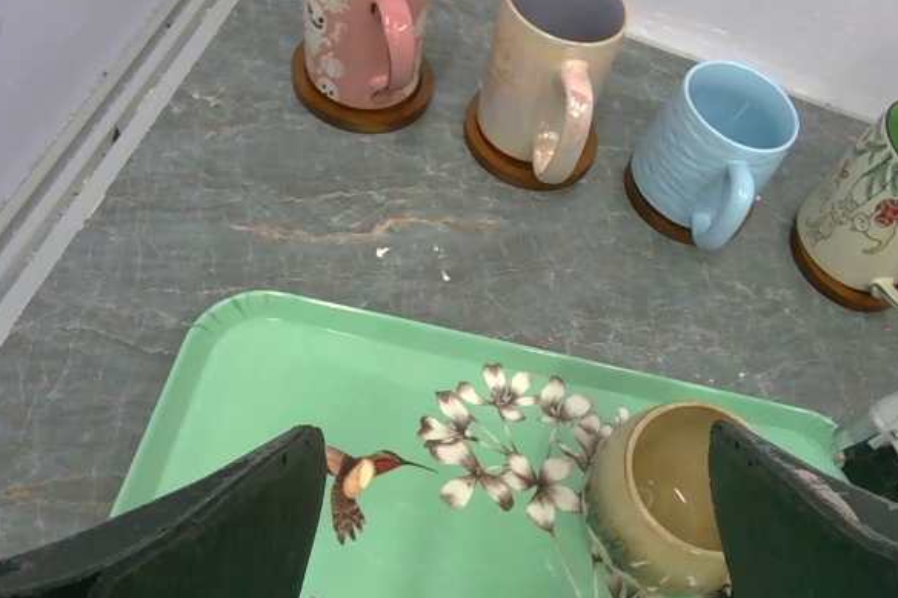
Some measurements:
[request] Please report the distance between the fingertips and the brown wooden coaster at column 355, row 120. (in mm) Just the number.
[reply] 419
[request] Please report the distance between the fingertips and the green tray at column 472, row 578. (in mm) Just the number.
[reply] 251
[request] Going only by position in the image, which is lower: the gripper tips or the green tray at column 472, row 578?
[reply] the green tray at column 472, row 578
